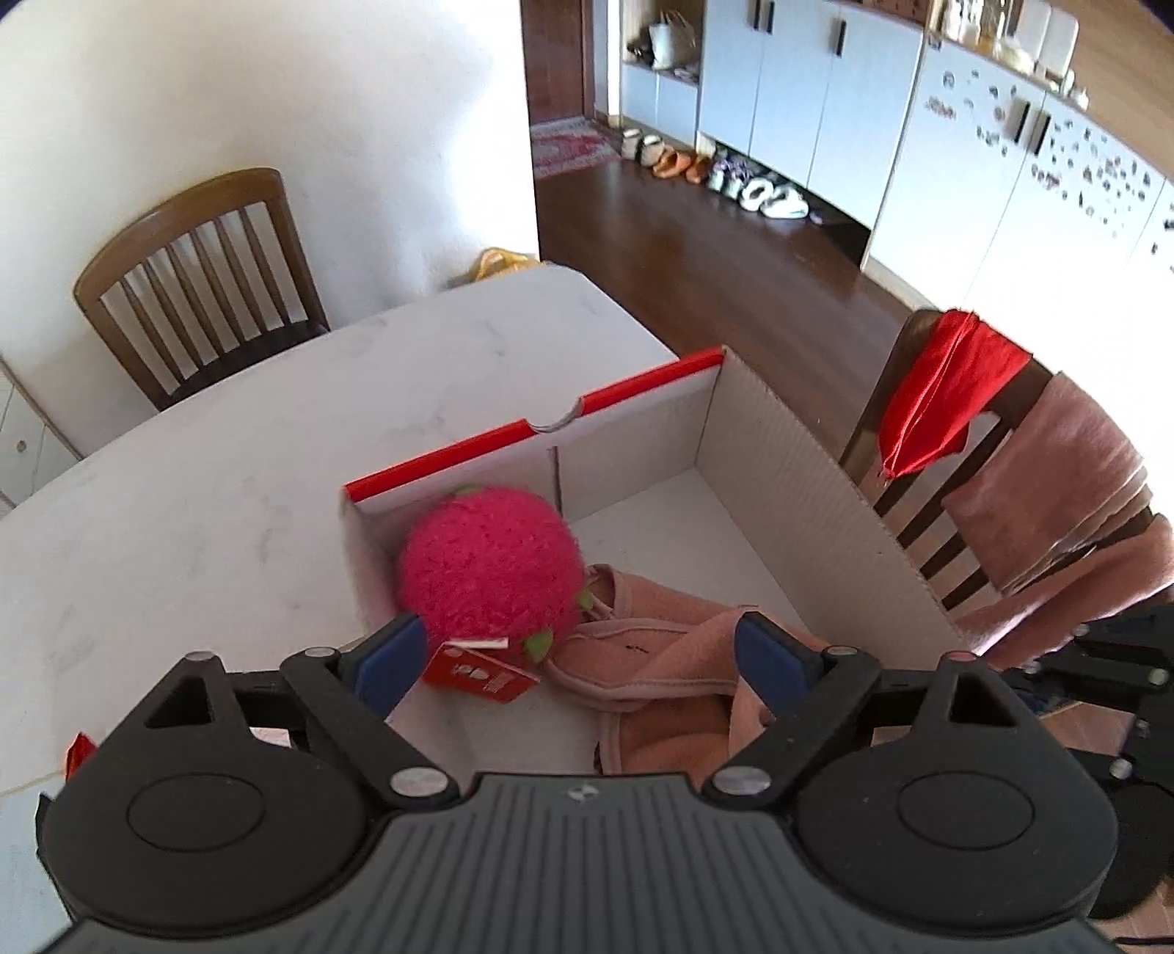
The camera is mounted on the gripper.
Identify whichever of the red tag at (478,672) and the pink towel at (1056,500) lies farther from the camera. pink towel
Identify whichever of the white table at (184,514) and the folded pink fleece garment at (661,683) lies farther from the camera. white table
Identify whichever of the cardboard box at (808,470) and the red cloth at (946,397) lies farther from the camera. red cloth
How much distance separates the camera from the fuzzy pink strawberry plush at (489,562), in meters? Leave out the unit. 0.229
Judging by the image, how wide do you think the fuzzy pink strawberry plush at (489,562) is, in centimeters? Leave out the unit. 9.2
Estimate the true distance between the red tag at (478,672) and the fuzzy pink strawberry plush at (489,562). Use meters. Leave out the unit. 0.050
